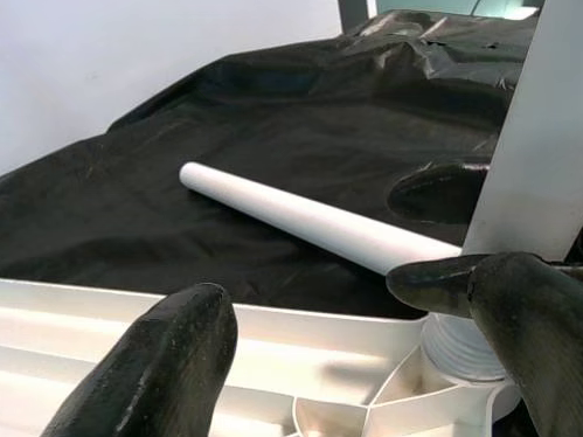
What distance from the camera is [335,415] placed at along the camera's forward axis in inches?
8.48

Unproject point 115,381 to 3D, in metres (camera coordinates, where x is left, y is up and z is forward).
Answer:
(0.024, -0.022, 0.065)

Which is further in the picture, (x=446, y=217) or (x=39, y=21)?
(x=39, y=21)

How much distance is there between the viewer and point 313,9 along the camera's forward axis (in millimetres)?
776

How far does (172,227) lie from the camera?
398 millimetres

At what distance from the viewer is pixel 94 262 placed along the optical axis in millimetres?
378

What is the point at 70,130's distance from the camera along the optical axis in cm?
57.7

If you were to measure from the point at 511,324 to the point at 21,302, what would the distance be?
1.065ft

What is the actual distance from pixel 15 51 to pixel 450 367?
0.540m

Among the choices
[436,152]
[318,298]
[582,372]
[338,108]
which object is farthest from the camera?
[338,108]

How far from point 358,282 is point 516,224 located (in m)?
0.147

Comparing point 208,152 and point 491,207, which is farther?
point 208,152

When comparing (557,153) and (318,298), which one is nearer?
(557,153)

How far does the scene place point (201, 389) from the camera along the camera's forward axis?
7.9 centimetres

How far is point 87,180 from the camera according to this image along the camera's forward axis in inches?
18.64

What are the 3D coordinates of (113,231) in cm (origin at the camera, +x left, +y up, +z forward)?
(14.9, -1.2, 40.5)

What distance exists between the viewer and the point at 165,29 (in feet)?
2.024

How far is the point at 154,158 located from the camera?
0.497 metres

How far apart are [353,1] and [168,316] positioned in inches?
33.33

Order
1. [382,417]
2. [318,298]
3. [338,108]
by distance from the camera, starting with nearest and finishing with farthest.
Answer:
1. [382,417]
2. [318,298]
3. [338,108]

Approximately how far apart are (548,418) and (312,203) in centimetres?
28.3

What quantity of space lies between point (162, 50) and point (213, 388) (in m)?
0.606

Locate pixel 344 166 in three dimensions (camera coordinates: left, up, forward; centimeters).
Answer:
(-4.7, 4.5, 42.1)
